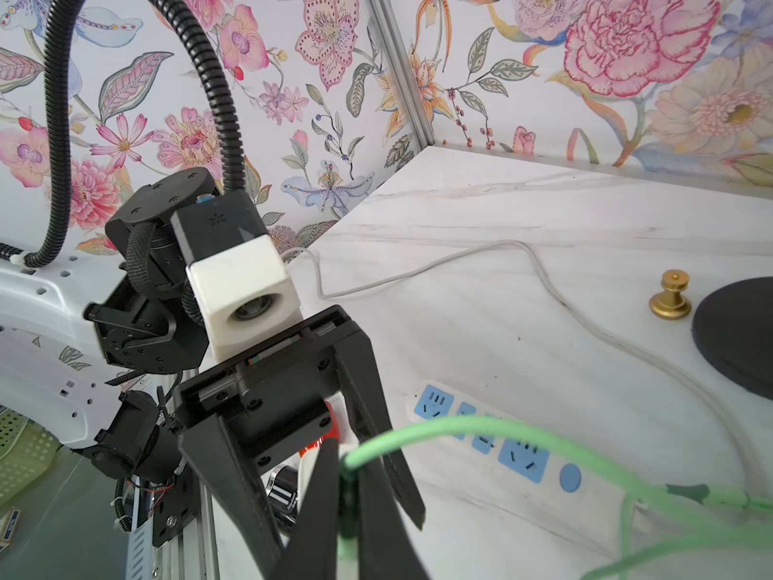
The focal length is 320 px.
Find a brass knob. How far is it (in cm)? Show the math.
Pixel: (668, 303)
Edge pixels: (670, 270), (670, 319)
Size in the image = 319 − 270 = 49 px
Real size ≈ 4.8 cm
Distance = focal length × real size ÷ size in the image = 320 × 4.8 ÷ 49 = 31.3 cm
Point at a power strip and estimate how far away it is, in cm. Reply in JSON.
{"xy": [578, 498], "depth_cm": 24.4}
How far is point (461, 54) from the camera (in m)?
0.600
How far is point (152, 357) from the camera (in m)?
0.227
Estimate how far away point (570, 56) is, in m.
0.452
